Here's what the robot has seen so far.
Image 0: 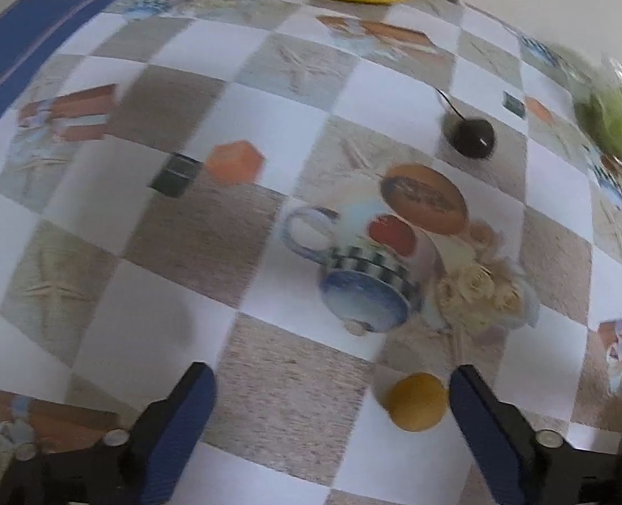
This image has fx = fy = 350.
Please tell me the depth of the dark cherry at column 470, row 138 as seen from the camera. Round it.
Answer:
The camera is 19 cm from the dark cherry at column 470, row 138.
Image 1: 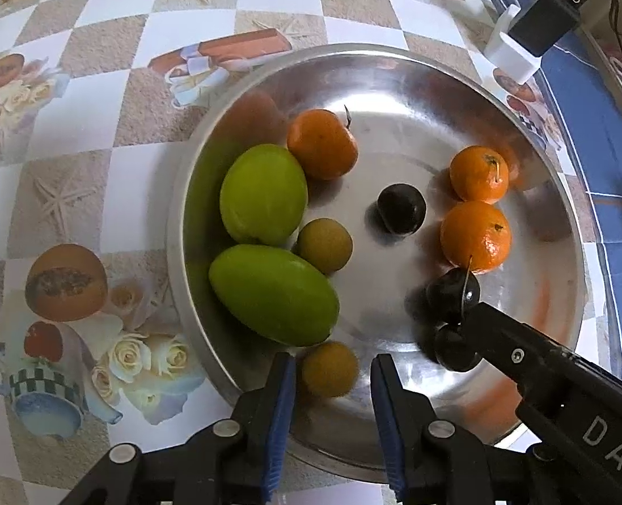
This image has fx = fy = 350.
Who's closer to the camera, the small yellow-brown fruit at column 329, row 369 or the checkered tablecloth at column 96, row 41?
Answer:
The small yellow-brown fruit, I think.
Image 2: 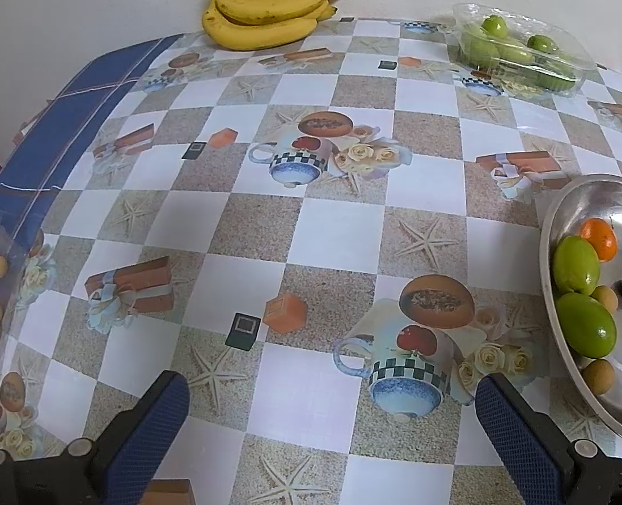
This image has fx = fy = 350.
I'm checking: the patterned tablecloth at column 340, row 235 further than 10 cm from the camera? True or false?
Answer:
True
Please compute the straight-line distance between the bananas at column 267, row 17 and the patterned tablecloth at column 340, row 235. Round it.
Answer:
35 cm
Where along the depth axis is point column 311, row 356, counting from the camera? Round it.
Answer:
The camera is 22 cm from point column 311, row 356.
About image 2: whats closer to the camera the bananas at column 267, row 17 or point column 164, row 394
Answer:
Point column 164, row 394, I think.
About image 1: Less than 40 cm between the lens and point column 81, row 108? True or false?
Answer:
True
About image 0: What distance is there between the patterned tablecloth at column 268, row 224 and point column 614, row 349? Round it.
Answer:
They're about 24 cm apart.
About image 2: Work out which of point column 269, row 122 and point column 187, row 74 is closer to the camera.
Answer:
Point column 269, row 122 is closer to the camera.
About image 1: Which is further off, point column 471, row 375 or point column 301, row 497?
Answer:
Point column 471, row 375 lies farther out.
